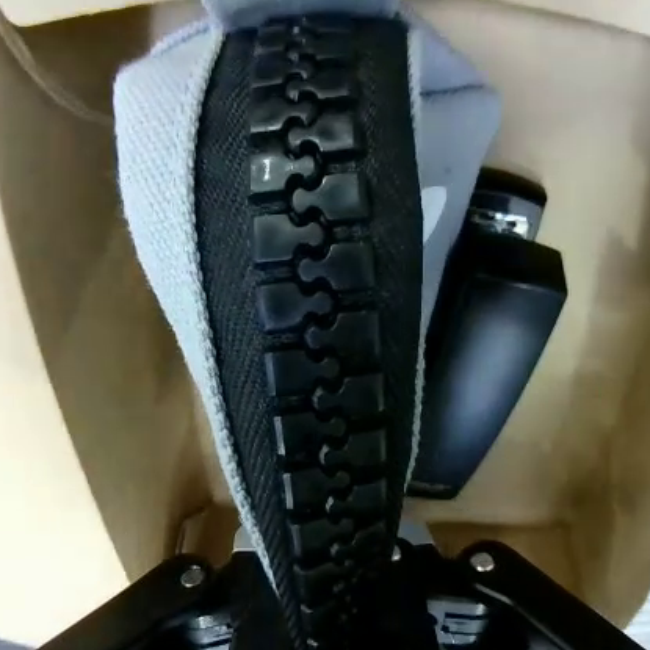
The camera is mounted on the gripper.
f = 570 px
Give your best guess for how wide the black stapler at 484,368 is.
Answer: 32 mm.
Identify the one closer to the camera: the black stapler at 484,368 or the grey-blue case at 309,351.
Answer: The grey-blue case.
